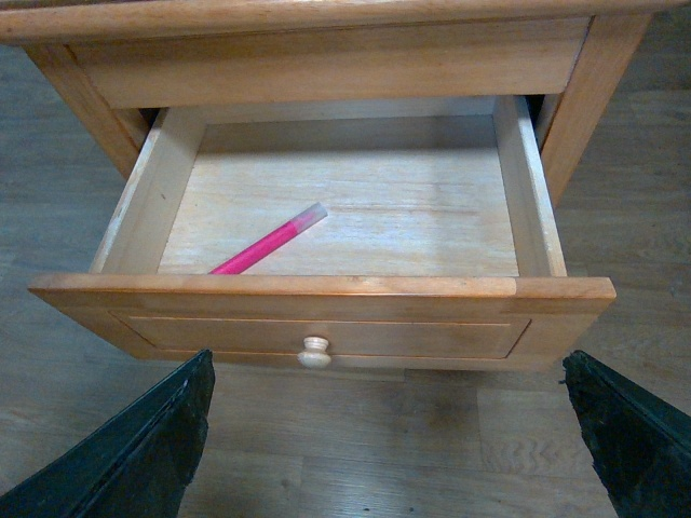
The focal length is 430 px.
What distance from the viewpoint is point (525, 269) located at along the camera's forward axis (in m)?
0.352

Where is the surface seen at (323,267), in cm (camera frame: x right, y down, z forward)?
(-2.1, 0.3, 39.4)

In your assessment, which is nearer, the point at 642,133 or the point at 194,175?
the point at 194,175

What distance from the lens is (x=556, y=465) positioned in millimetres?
557

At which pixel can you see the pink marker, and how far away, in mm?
(268, 244), 401 mm

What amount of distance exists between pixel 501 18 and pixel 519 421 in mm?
506

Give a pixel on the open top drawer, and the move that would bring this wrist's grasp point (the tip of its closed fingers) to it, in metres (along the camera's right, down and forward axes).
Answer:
[325, 287], offset (-0.021, -0.008, 0.162)

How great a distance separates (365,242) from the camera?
0.404 m

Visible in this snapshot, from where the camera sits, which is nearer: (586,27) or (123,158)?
(586,27)

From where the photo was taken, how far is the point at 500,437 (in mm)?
579

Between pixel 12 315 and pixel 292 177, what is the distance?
0.636 m

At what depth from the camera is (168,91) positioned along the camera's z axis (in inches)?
13.74

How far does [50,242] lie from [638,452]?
985 mm

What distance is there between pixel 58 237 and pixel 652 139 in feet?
3.838

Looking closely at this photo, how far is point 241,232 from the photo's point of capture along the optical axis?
42.0 cm

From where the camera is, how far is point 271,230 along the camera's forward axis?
41.8 cm

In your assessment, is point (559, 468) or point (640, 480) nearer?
point (640, 480)

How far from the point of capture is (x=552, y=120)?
349 mm

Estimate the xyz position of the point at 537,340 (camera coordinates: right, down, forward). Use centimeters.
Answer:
(13.5, 5.4, 30.2)
